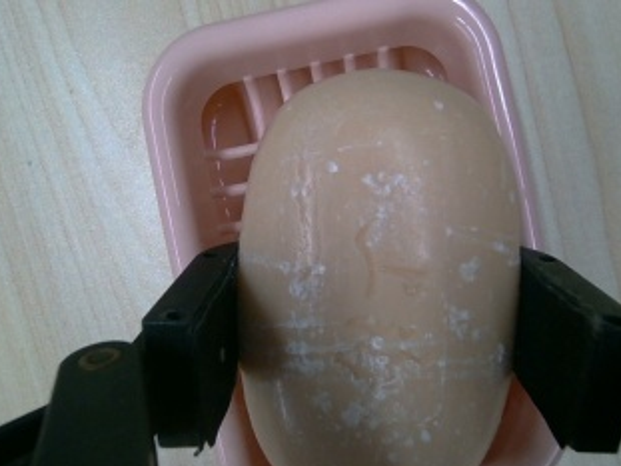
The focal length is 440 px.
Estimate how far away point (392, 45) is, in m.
0.10
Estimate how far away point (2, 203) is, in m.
0.14
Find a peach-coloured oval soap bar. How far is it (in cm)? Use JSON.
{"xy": [380, 227], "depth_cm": 6.9}
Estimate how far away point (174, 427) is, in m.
0.07
